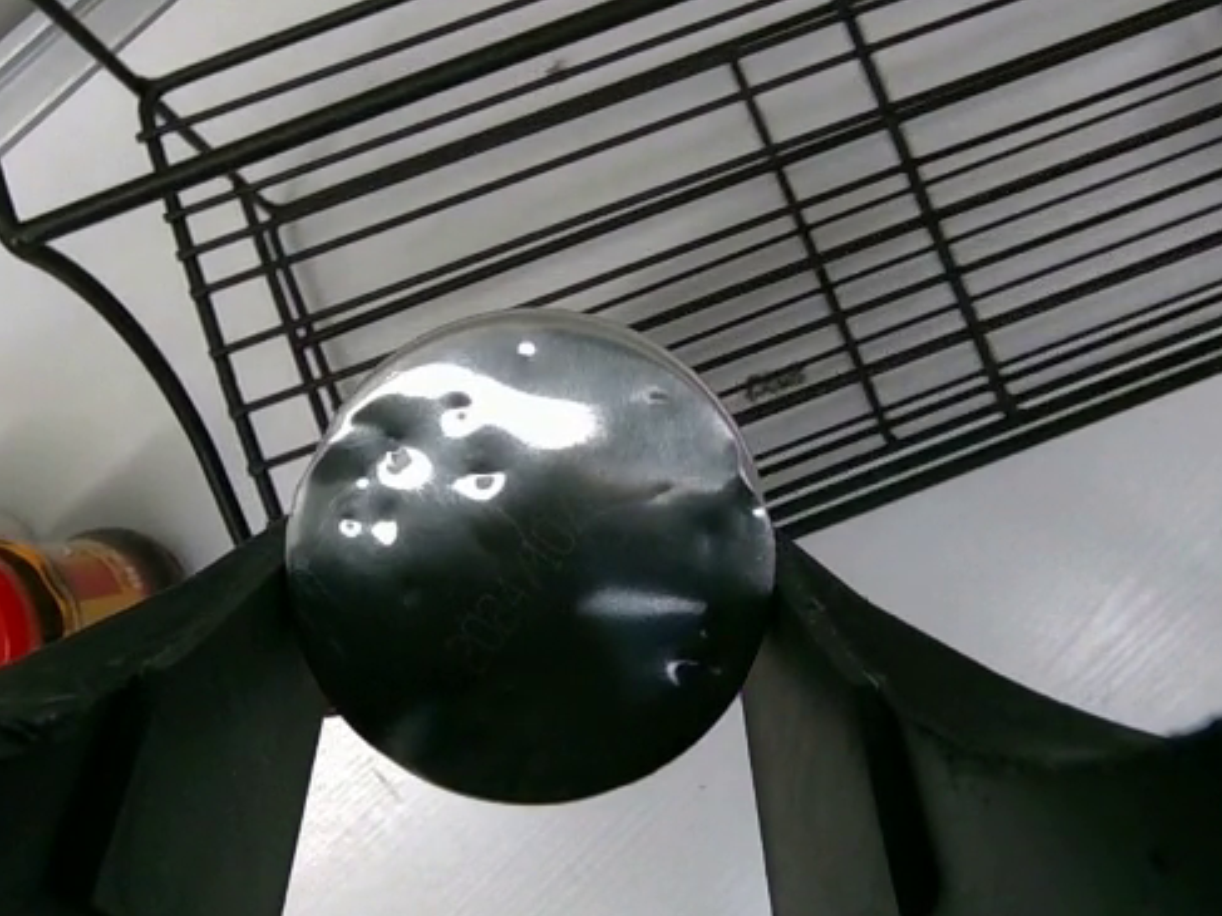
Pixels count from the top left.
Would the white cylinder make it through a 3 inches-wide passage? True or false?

true

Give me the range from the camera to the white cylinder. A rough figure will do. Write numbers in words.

four inches

